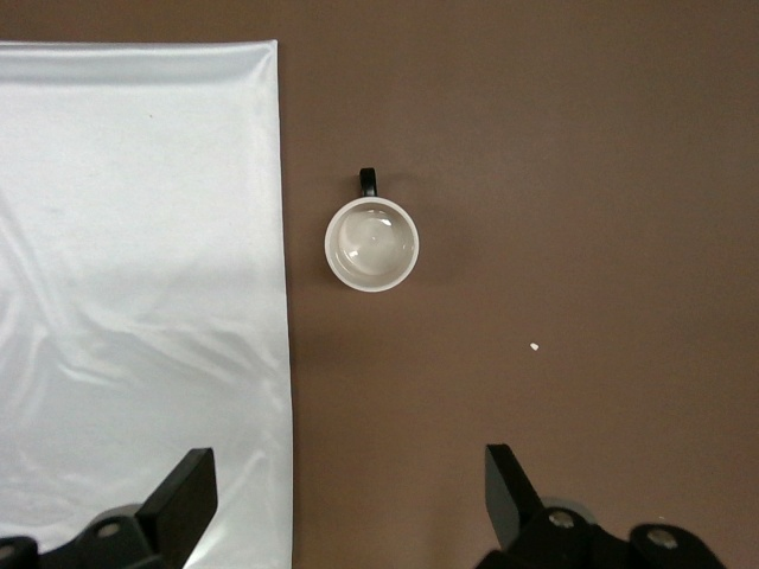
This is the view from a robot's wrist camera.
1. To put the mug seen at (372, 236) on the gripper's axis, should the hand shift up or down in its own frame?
up
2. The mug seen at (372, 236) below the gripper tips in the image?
no
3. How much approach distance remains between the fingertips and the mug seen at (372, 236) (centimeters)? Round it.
39 centimeters
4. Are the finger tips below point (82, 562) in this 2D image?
no
